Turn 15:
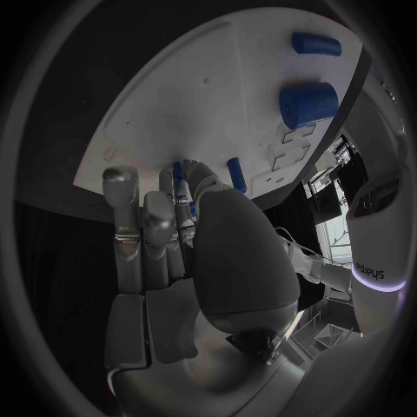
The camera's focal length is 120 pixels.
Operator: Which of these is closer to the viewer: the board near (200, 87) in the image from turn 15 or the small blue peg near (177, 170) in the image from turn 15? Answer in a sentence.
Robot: The board is the nearer one.
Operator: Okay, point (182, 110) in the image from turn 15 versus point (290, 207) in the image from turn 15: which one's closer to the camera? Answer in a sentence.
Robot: That would be point (182, 110) in the image from turn 15.
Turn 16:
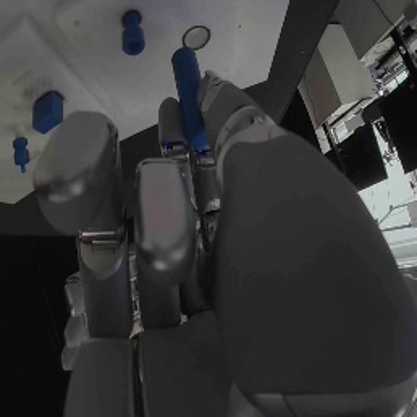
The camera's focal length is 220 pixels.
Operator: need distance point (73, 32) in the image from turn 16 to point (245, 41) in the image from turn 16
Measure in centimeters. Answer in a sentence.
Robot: The distance is about 13.7 cm.
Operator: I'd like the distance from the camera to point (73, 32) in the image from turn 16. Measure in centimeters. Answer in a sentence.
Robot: It's roughly 10.3 cm from the lens.
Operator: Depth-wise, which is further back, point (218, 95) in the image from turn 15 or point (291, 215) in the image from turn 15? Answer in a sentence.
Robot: It's point (291, 215) in the image from turn 15.
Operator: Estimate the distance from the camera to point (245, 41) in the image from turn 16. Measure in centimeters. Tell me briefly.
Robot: Looks like 16.7 cm.
